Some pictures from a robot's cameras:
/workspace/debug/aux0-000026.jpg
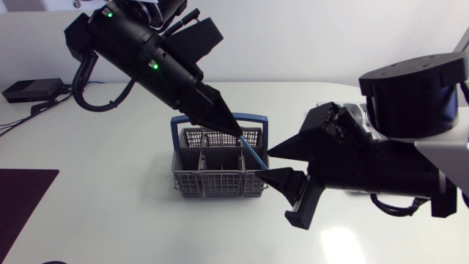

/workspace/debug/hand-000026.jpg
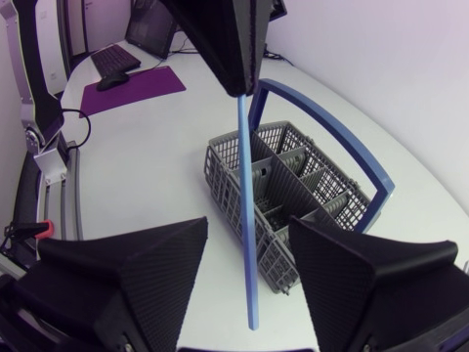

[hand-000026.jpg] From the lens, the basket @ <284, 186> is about 0.306 m away.
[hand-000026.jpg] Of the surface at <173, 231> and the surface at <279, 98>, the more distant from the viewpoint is the surface at <279, 98>.
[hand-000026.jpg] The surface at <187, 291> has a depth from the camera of 0.098 m.
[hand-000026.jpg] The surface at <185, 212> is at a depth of 0.366 m.
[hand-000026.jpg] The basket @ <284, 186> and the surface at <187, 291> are 0.232 m apart.
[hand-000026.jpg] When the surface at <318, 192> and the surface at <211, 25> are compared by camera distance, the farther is the surface at <318, 192>.
